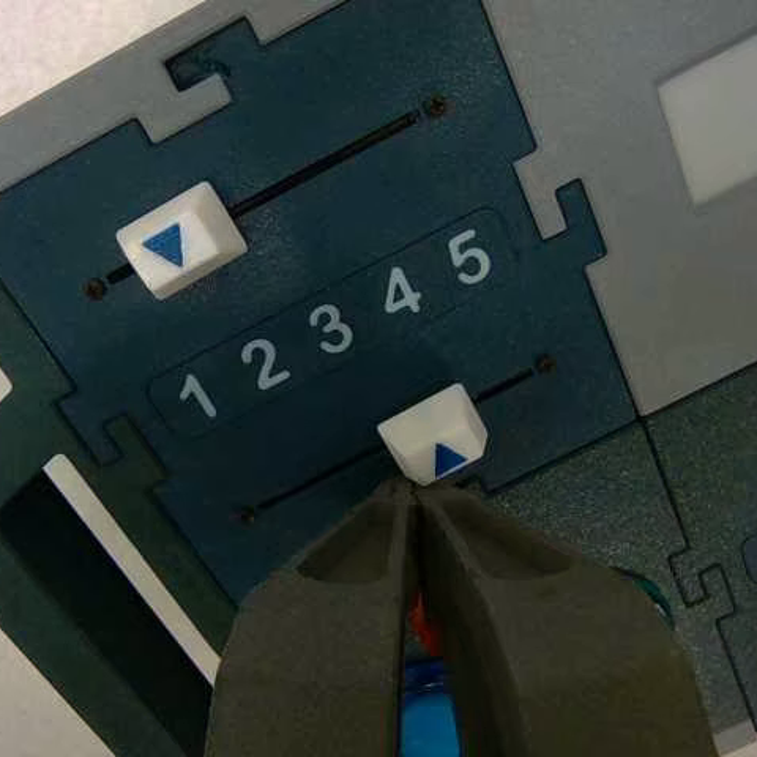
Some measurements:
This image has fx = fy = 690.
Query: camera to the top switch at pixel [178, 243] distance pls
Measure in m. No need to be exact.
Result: 0.11
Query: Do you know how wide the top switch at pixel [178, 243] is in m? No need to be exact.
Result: 0.02
